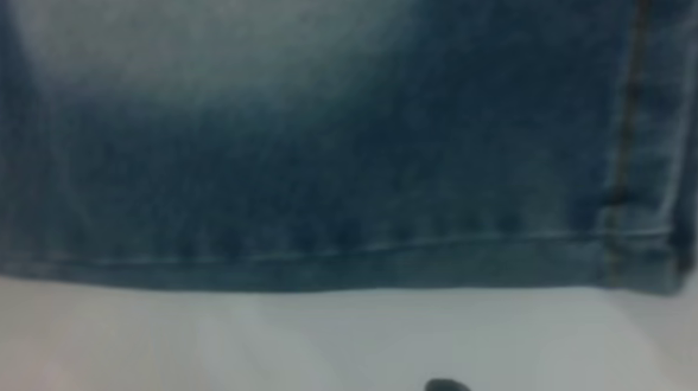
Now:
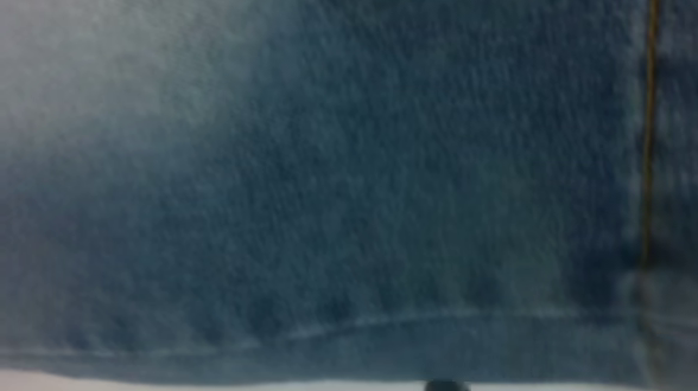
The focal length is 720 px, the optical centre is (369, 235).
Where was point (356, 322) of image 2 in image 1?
[415, 242]
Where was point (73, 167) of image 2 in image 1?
[224, 118]
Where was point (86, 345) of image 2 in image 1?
[189, 256]
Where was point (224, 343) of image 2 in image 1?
[311, 254]
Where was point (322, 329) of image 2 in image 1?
[388, 246]
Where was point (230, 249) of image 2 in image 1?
[334, 184]
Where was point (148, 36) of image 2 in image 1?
[313, 33]
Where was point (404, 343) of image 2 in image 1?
[447, 257]
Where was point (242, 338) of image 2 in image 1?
[326, 250]
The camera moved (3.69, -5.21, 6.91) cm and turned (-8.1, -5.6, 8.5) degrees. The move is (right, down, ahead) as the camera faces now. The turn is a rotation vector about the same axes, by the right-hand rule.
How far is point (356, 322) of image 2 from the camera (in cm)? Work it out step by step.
Match in image 1: (415, 242)
Lens distortion: small
Without the rotation = (415, 242) rotated by (8.1, 5.6, -8.5) degrees = (480, 127)
Disparity in y = 127 - 322 = -195 px
Pixels from centre = 127 - 235 = -108 px
Depth = (focal length * move down - pixels from centre * move ahead) / disparity = (720 * (-5.21) - (-108) * 6.91) / (-195) = (-3751.2 - (-746.28)) / (-195) = -3004.92 / (-195) = 15.4 cm
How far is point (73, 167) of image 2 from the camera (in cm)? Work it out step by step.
Match in image 1: (224, 118)
Lens distortion: small
Without the rotation = (224, 118) rotated by (8.1, 5.6, -8.5) degrees = (269, 32)
Disparity in x = 269 - 73 = 196 px
Pixels from centre = 269 - 369 = -100 px
Depth = (focal length * move right - pixels from centre * move ahead) / disparity = (720 * 3.69 - (-100) * 6.91) / 196 = (2656.8 - (-691)) / 196 = 3347.8 / 196 = 17.1 cm
